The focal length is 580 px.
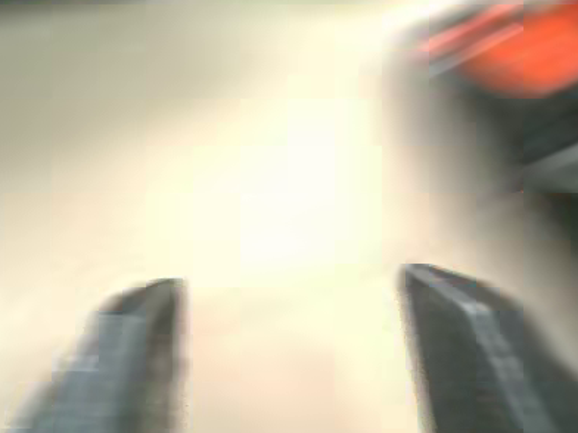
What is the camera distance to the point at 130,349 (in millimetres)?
69

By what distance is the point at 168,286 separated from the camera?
9.0cm

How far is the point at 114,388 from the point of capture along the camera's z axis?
0.06 meters

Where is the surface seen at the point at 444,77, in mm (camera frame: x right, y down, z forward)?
(62, -56, 244)

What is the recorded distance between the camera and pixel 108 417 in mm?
59

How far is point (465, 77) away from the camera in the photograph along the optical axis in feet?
0.78

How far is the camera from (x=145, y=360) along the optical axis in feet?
0.23

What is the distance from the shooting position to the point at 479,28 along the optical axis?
26.1 cm

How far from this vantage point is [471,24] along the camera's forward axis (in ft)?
0.88

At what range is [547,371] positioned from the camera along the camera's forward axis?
2.64 inches
